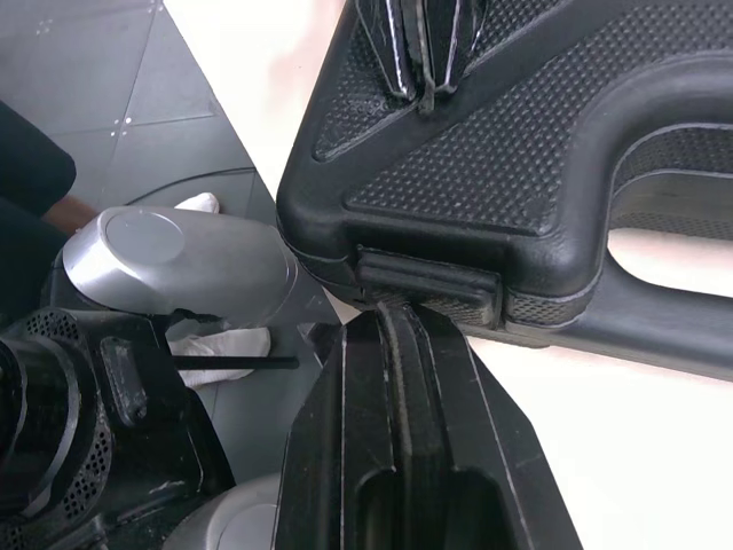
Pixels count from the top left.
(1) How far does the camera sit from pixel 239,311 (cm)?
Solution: 37.9 centimetres
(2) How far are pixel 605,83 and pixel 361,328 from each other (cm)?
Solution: 6.4 centimetres
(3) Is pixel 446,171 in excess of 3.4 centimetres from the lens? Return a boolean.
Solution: True
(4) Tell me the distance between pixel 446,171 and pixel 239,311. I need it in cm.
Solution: 32.2 centimetres
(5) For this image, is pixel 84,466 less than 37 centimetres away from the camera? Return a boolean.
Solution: True
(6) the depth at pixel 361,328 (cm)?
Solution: 7.5 centimetres
